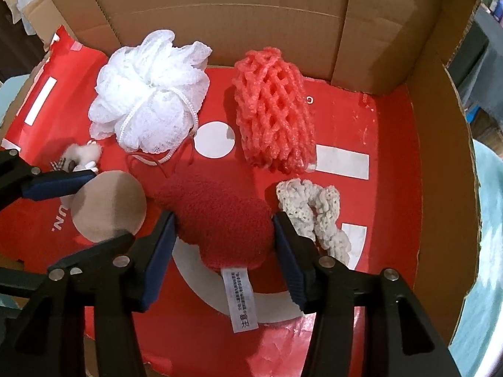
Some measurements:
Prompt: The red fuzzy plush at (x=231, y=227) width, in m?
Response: 0.038 metres

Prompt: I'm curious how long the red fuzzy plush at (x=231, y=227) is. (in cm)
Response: 6.9 centimetres

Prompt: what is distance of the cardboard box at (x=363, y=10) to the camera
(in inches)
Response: 4.1 inches

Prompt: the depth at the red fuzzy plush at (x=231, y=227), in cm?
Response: 11.3 centimetres

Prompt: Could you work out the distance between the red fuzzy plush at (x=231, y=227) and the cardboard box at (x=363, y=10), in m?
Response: 0.159 metres

